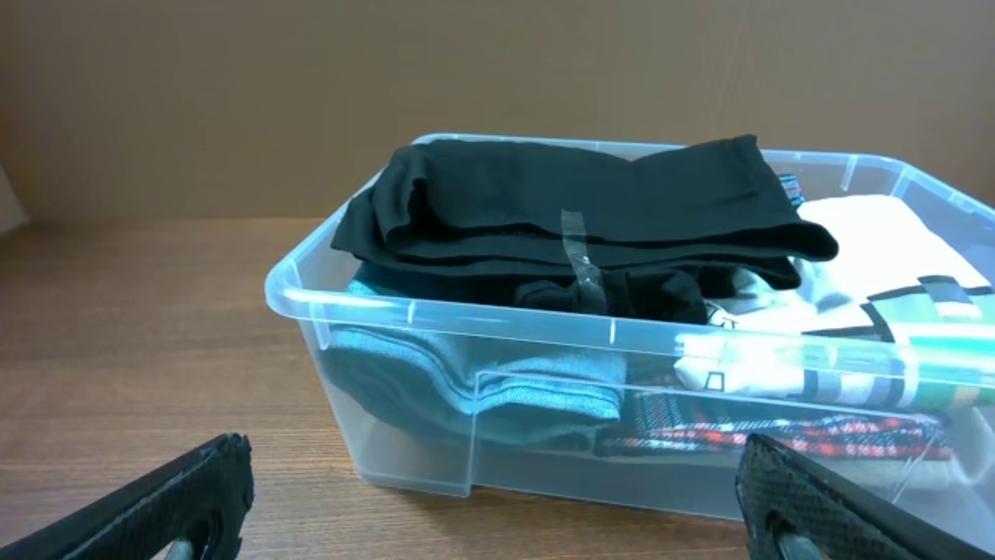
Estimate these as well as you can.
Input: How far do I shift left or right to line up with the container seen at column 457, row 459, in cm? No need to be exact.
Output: Close to 2 cm to the left.
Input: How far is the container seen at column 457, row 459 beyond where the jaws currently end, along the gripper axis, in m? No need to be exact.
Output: The container seen at column 457, row 459: 0.13 m.
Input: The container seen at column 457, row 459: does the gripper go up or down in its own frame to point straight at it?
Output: Move the gripper down.
